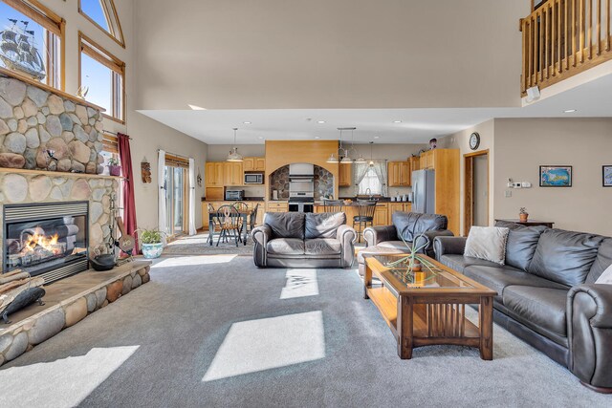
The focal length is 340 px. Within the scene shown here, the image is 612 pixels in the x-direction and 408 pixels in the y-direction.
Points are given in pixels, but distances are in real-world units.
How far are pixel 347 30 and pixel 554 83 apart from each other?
3.26 m

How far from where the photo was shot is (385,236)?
5.32 m

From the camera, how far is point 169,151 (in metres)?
7.59

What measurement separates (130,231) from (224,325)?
357 centimetres

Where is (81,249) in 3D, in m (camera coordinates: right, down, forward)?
(-2.61, 0.54, 4.01)

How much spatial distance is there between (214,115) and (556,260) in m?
5.67

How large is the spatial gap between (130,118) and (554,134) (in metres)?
7.67

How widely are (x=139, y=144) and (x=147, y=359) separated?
476cm

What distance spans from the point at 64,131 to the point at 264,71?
327 centimetres

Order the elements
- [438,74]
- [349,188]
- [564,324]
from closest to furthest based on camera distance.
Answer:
[564,324] → [438,74] → [349,188]

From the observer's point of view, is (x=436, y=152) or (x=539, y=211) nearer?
(x=539, y=211)

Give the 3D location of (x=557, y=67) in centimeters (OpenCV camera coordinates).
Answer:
(356, -193, 486)

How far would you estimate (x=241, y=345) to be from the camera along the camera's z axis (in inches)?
103

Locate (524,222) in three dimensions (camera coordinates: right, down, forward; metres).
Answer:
(3.69, 0.31, 5.80)

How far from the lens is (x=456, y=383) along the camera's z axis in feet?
6.93

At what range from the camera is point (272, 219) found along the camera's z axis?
5699mm

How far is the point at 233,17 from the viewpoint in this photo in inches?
234

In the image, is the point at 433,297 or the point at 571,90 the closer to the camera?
the point at 433,297

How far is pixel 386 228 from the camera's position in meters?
5.40

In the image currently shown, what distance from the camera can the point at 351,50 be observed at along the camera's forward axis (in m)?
5.92

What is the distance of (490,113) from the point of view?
6176 millimetres

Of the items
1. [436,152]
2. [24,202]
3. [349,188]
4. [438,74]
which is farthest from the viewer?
[349,188]

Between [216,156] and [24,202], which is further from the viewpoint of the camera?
[216,156]
